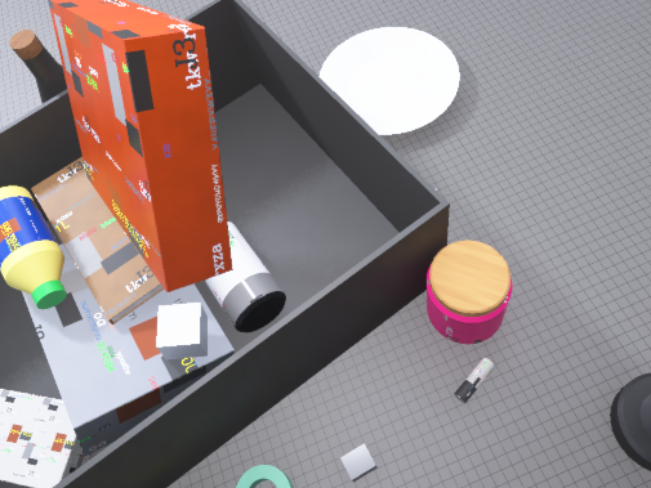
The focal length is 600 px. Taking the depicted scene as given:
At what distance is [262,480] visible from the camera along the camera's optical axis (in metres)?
0.632

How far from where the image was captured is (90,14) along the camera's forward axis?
46.7 cm

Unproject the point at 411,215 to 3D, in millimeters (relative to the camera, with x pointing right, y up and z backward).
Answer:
(93, 31, -647)

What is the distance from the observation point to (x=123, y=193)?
20.22 inches

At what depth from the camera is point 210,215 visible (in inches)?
18.18

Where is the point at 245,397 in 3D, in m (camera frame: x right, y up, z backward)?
(-0.077, -0.146, -0.593)

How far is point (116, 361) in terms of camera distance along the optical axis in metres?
0.595

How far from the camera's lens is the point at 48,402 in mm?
653

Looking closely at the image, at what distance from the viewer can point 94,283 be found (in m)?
0.630

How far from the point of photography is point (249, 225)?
0.764 m

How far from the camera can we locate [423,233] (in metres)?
0.565
